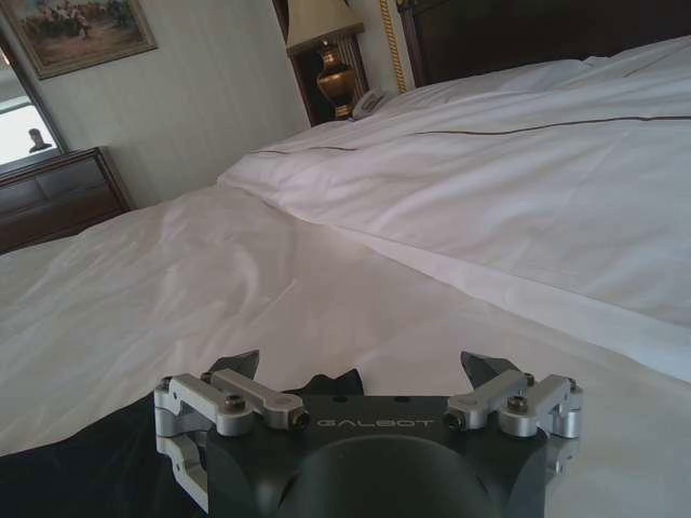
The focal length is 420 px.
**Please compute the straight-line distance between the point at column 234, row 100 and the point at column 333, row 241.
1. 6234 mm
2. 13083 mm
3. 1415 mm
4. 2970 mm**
4.

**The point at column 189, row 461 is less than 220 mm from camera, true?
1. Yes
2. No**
1.

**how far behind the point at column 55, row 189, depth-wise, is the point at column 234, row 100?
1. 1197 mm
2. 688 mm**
2.

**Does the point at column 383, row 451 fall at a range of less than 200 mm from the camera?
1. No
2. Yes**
2.

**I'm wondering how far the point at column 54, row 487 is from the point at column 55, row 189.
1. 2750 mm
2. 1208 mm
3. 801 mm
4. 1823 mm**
1.

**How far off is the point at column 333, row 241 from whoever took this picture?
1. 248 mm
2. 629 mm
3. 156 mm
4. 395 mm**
2.

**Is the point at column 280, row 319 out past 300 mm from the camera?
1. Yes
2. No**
1.

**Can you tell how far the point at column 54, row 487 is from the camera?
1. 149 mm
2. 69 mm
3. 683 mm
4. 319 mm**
4.

